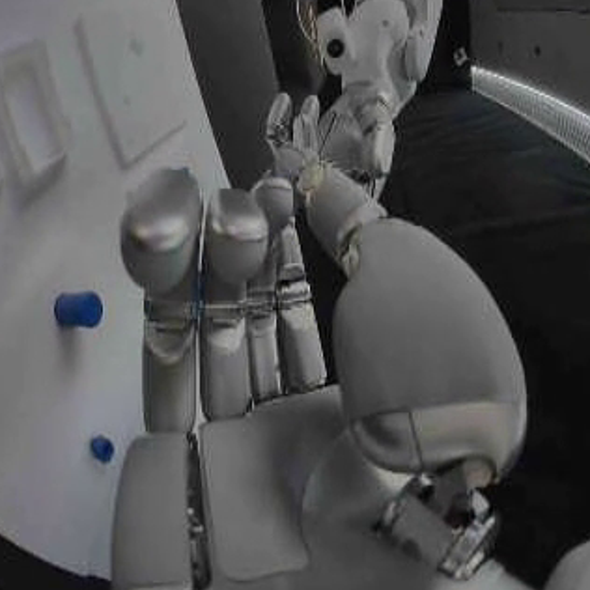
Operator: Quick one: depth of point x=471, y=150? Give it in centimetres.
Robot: 129.8cm
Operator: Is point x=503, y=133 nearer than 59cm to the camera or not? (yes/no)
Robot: no
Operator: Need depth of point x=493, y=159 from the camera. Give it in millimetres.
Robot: 1169mm
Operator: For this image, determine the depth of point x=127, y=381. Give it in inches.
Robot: 6.9in
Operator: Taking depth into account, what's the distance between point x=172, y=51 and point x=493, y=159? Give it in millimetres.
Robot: 1759mm
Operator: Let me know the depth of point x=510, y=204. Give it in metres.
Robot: 0.914m
